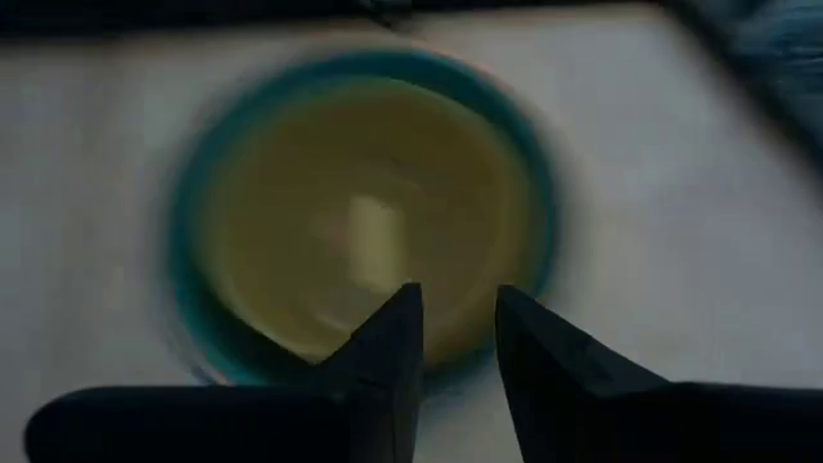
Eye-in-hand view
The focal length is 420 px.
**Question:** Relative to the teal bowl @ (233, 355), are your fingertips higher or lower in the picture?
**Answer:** The fingertips are higher in the picture.

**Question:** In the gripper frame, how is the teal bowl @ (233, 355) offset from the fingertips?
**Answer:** It's 6.9 centimeters to the left, 2.8 centimeters down and 1.4 centimeters forward.

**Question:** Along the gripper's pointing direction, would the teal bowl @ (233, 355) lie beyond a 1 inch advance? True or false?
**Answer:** False

